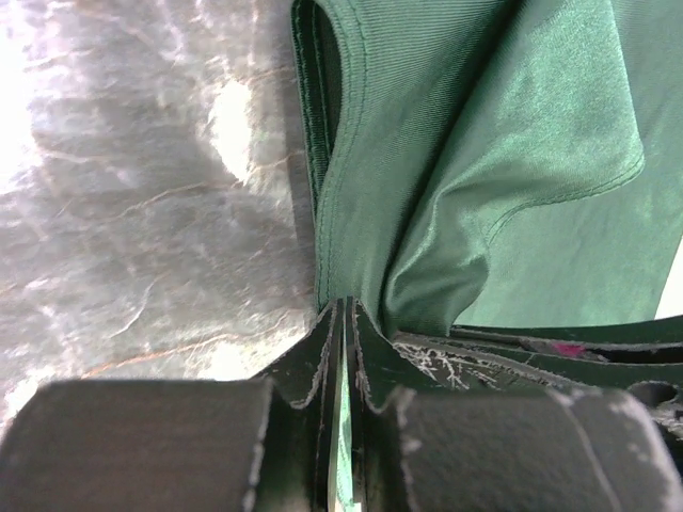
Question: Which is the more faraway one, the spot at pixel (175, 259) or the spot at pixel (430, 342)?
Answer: The spot at pixel (430, 342)

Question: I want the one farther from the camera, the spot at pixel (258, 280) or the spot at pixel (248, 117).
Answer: The spot at pixel (258, 280)

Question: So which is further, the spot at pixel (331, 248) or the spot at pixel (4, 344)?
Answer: The spot at pixel (331, 248)

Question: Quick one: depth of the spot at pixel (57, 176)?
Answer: ~9.3 centimetres

